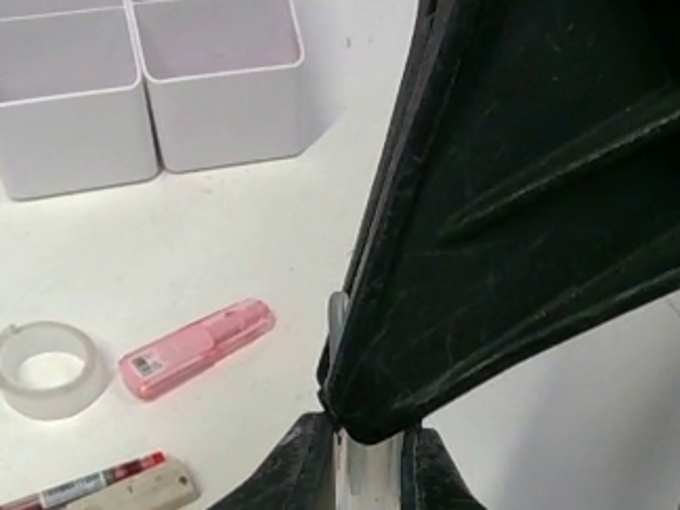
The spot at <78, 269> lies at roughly 48 cm from the camera.
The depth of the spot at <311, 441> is 13 cm.
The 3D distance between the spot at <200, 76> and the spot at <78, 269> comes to 13 cm.
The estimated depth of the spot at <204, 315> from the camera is 46 cm.
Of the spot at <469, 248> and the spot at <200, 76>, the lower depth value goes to the spot at <469, 248>.
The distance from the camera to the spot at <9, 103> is 47 cm.
